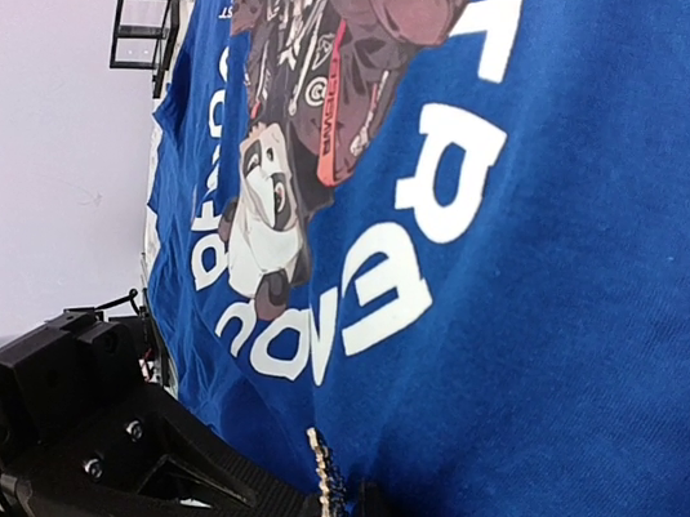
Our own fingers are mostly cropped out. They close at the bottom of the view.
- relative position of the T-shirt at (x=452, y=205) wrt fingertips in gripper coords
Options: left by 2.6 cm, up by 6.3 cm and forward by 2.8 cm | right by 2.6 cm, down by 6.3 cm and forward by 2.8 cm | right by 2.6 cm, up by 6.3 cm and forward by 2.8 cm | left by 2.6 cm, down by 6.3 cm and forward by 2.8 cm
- right by 2.6 cm, up by 6.3 cm and forward by 2.8 cm
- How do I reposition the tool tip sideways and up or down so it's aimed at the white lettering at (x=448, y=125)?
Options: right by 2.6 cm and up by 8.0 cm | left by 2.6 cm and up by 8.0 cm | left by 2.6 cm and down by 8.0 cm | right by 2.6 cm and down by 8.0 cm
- right by 2.6 cm and up by 8.0 cm
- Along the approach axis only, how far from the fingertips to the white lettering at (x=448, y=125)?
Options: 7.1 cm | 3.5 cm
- 3.5 cm
